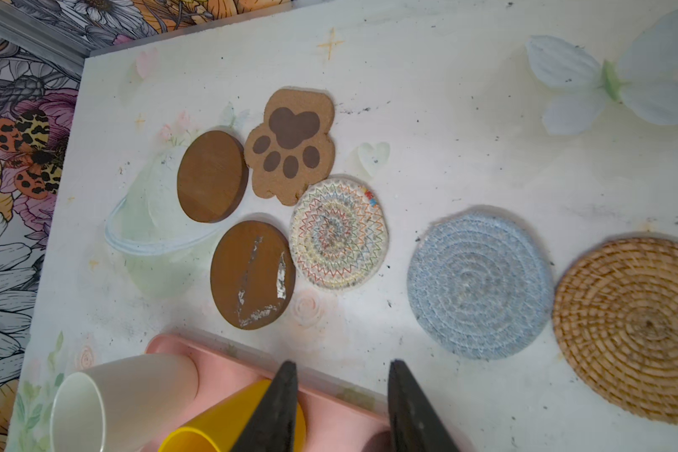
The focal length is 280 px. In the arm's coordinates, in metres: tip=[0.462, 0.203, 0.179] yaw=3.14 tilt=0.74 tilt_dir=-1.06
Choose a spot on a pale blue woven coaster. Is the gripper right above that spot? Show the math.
Pale blue woven coaster: pixel (480, 274)
Where the gripper would land: (416, 305)
Gap right in the image ≈ 0.051 m
Gap up in the image ≈ 0.025 m
Image right, in the arm's axes = (cos(yaw), sin(yaw)) = (cos(3.14), sin(3.14)) = (-1.000, 0.002)
Image up, in the arm's axes = (-sin(yaw), cos(yaw)) = (-0.002, -1.000)
Move = gap right × image right + gap up × image up = 0.051 × (-1.000, 0.002) + 0.025 × (-0.002, -1.000) = (-0.051, -0.025) m
Target = tip + move = (0.462, 0.203) + (-0.051, -0.025) = (0.411, 0.178) m
Distance to move = √((-0.051)² + (-0.025)²) = 0.057 m
Lined up (within 0.02 m)? 0.057 ≥ 0.02, so no
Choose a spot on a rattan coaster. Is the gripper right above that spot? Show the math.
Rattan coaster: pixel (653, 309)
Where the gripper would land: (416, 305)
Gap right in the image ≈ 0.153 m
Gap up in the image ≈ 0.005 m
Image right, in the arm's axes = (cos(yaw), sin(yaw)) = (cos(3.14), sin(3.14)) = (-1.000, 0.002)
Image up, in the arm's axes = (-sin(yaw), cos(yaw)) = (-0.002, -1.000)
Move = gap right × image right + gap up × image up = 0.153 × (-1.000, 0.002) + 0.005 × (-0.002, -1.000) = (-0.153, -0.005) m
Target = tip + move = (0.462, 0.203) + (-0.153, -0.005) = (0.309, 0.198) m
Distance to move = √((-0.153)² + (-0.005)²) = 0.153 m
Lined up (within 0.02 m)? 0.153 ≥ 0.02, so no
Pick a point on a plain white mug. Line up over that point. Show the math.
Plain white mug: pixel (115, 402)
Where the gripper would land: (416, 305)
Gap right in the image ≈ -0.237 m
Gap up in the image ≈ -0.071 m
Image right, in the arm's axes = (cos(yaw), sin(yaw)) = (cos(3.14), sin(3.14)) = (-1.000, 0.002)
Image up, in the arm's axes = (-sin(yaw), cos(yaw)) = (-0.002, -1.000)
Move = gap right × image right + gap up × image up = -0.237 × (-1.000, 0.002) + (-0.071) × (-0.002, -1.000) = (0.237, 0.071) m
Target = tip + move = (0.462, 0.203) + (0.237, 0.071) = (0.699, 0.274) m
Distance to move = √(0.237² + 0.071²) = 0.247 m
Lined up to begin with (within 0.02 m)? 0.247 ≥ 0.02, so no
